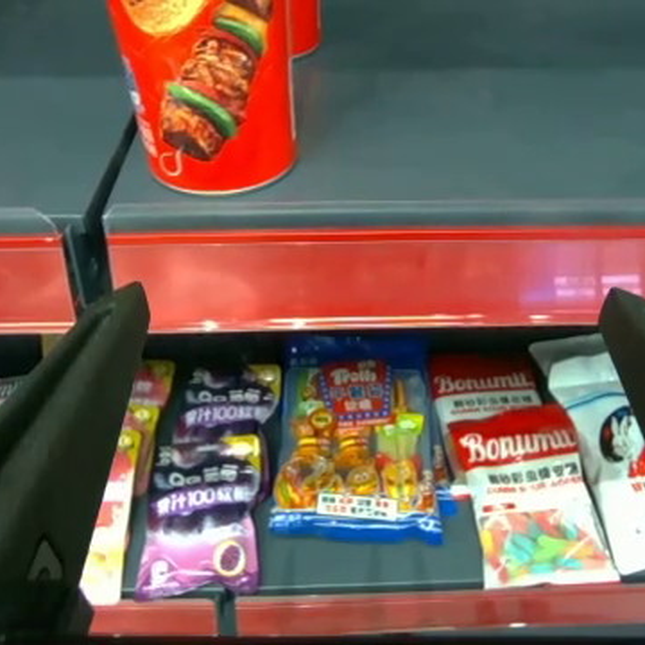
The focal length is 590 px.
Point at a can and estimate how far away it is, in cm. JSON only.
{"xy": [205, 52], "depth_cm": 20.4}
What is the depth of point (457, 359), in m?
0.702
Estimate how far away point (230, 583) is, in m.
0.522
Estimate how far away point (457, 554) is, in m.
0.549
